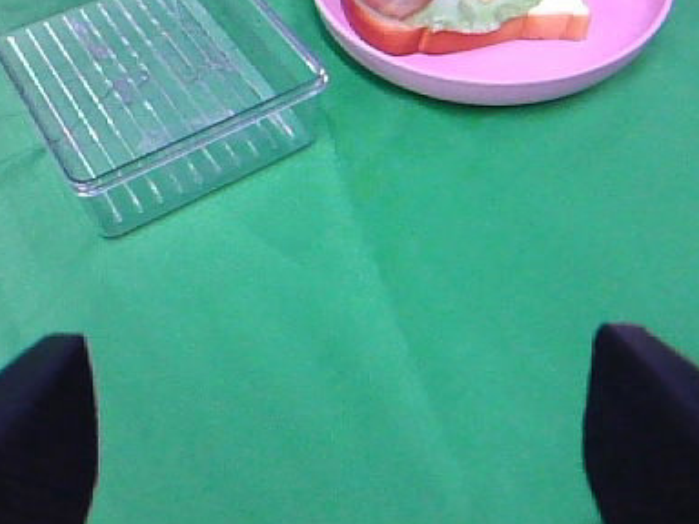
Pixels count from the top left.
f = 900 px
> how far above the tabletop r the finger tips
24.4 cm
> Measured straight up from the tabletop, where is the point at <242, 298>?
0.0 cm
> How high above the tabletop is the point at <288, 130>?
1.7 cm
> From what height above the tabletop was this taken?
35.7 cm
